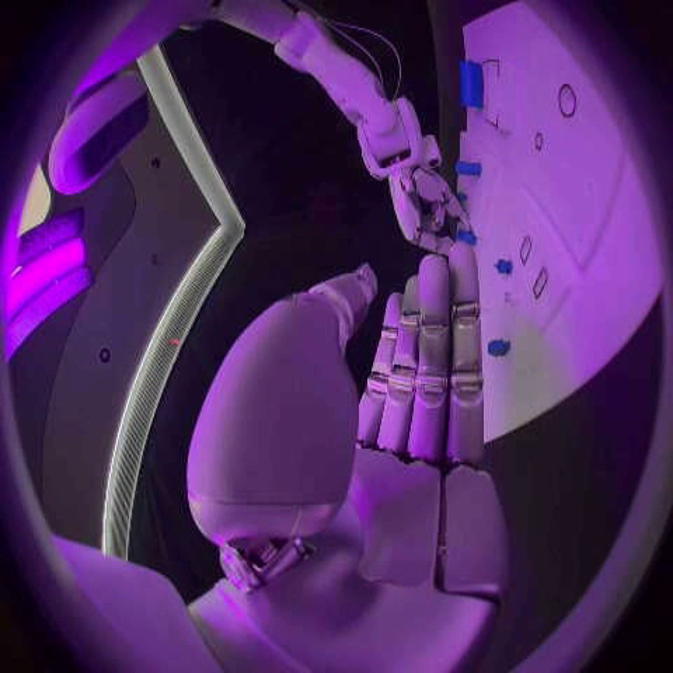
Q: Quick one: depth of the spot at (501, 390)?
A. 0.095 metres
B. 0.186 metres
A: B. 0.186 metres
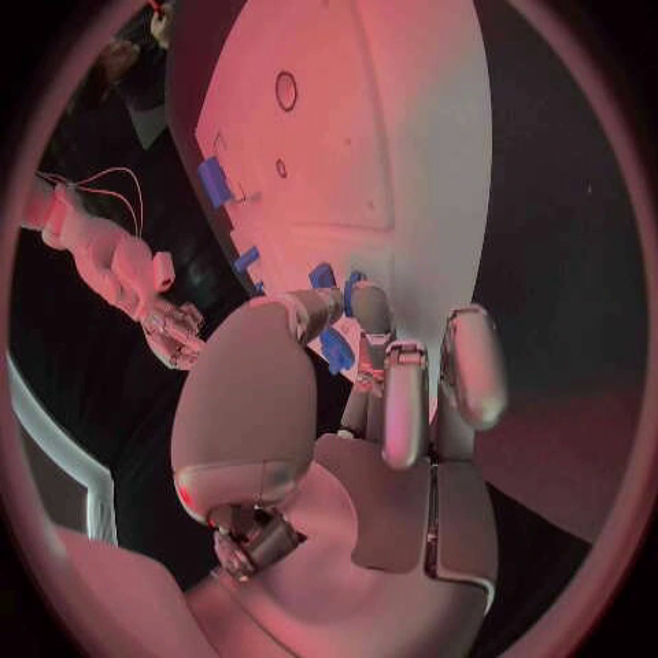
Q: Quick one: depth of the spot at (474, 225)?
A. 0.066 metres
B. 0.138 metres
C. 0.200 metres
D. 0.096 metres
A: A. 0.066 metres
